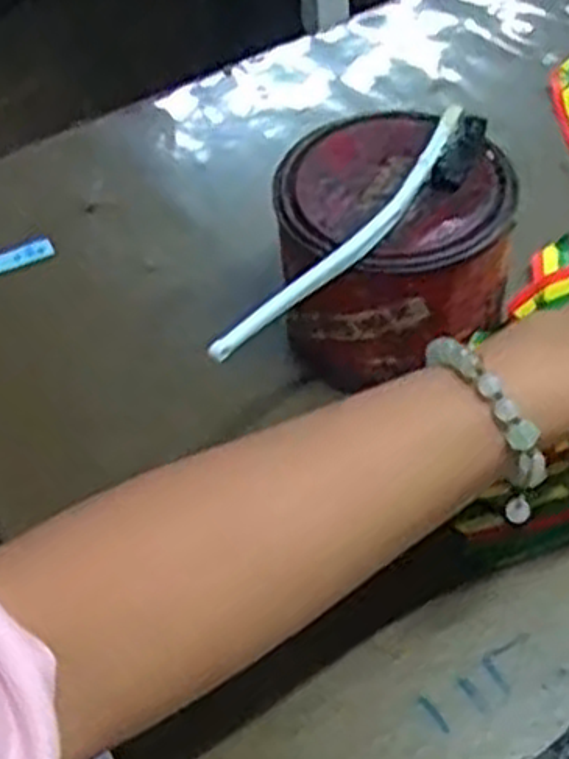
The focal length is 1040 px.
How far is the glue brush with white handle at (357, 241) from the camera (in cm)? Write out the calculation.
Opposite edges: (462, 113), (214, 361)
Real size ≈ 14.2 cm
Size in the image = √((462 - 214)² + (361 - 113)²) = 351 px
Distance from the camera = focal length · real size / size in the image = 1040 · 14.2 / 351 = 42.1 cm
